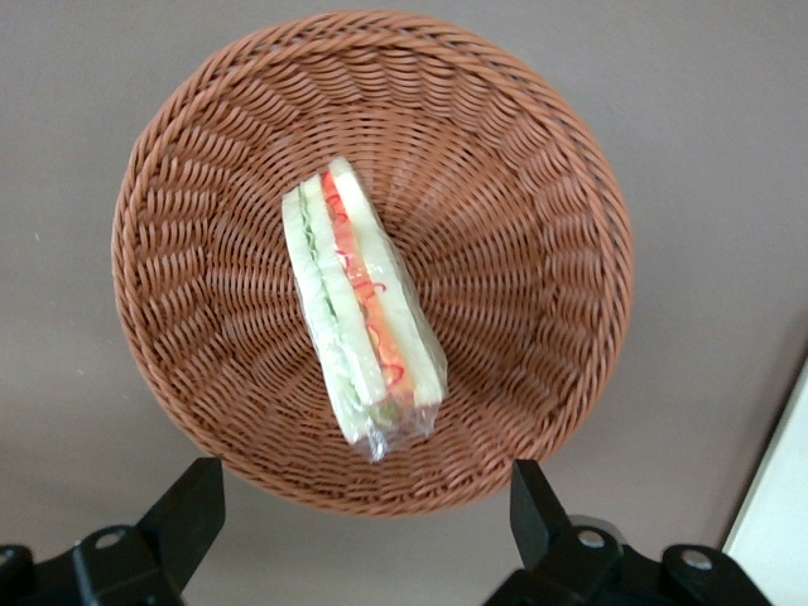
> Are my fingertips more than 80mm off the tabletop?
yes
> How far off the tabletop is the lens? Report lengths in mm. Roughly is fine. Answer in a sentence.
The camera is at 319mm.
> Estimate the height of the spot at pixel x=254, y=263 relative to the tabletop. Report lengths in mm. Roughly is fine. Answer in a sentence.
It's 17mm up.
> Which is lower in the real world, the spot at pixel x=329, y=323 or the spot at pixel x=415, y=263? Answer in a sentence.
It's the spot at pixel x=415, y=263.
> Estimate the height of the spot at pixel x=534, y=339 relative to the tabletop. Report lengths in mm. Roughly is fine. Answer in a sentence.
It's 16mm up.
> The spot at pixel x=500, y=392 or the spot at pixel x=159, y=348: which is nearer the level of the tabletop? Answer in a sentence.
The spot at pixel x=500, y=392 is lower.
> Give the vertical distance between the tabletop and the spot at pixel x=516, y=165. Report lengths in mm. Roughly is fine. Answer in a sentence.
It's 19mm up.
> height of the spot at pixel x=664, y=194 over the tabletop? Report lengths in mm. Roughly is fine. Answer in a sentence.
It's 0mm up.
